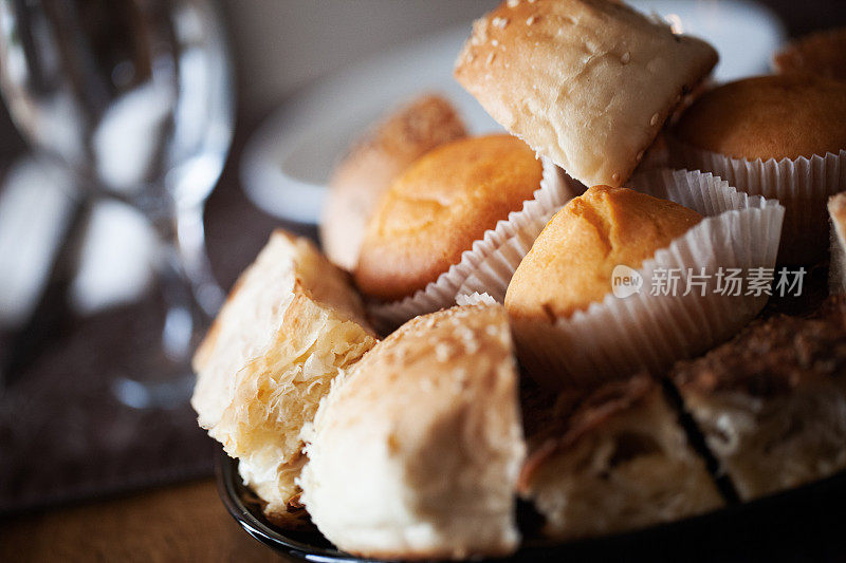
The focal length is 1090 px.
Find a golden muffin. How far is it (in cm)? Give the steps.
Position in the image: (592, 249)
Edges: (506, 306), (668, 201)
Size in the image = √((668 - 506)² + (306 - 201)²) = 193 px
True size ≈ 4.9 cm
Depth = focal length · true size / size in the image = 1090 · 4.9 / 193 = 27.7 cm
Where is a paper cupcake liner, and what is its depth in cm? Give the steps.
Position in the image: (657, 312)
Edges: (551, 383), (777, 202)
Size in the image = √((777 - 551)² + (383 - 202)²) = 290 px
True size ≈ 7.1 cm
Depth = focal length · true size / size in the image = 1090 · 7.1 / 290 = 26.7 cm
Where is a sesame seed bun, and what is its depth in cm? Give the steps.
Position in the image: (422, 444)
Edges: (371, 556), (483, 304)
Size in the image = √((483 - 371)² + (556 - 304)²) = 276 px
True size ≈ 6.2 cm
Depth = focal length · true size / size in the image = 1090 · 6.2 / 276 = 24.5 cm
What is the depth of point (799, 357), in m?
0.242
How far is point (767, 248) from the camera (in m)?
0.273
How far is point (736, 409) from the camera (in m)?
0.239
